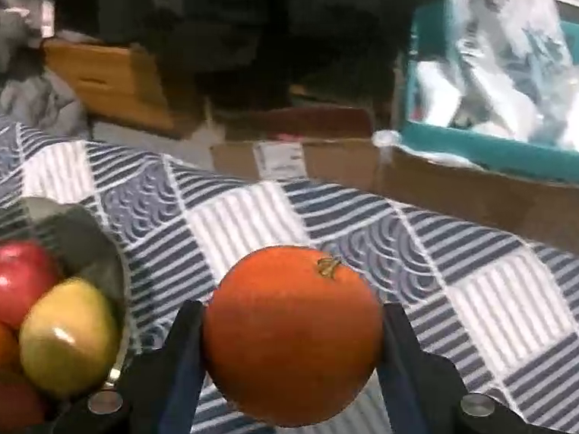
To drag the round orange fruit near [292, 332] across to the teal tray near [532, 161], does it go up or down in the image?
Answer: Up
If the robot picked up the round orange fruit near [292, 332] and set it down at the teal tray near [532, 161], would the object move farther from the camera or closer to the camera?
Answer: Farther
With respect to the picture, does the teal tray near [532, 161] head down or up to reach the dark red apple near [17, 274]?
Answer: Down
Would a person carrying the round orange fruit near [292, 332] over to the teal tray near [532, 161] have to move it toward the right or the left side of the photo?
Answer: Right
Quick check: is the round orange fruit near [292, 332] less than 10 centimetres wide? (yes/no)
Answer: Yes
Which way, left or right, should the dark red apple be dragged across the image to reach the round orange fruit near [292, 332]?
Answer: Right
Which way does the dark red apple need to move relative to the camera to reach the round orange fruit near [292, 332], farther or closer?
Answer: Closer
